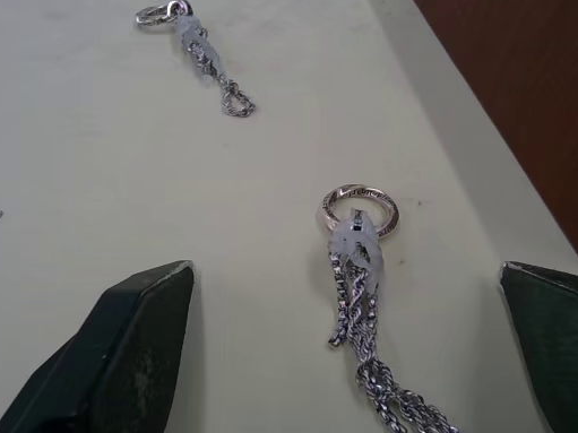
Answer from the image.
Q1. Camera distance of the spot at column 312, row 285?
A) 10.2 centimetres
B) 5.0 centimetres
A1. A) 10.2 centimetres

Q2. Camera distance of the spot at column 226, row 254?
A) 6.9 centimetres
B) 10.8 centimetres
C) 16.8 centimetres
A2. B) 10.8 centimetres

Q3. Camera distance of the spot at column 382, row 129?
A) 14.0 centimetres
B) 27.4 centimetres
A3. A) 14.0 centimetres

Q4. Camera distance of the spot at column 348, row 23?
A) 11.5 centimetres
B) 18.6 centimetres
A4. B) 18.6 centimetres

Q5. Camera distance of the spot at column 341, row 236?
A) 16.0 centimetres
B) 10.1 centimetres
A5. B) 10.1 centimetres

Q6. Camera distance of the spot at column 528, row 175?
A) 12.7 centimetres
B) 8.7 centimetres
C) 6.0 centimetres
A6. A) 12.7 centimetres

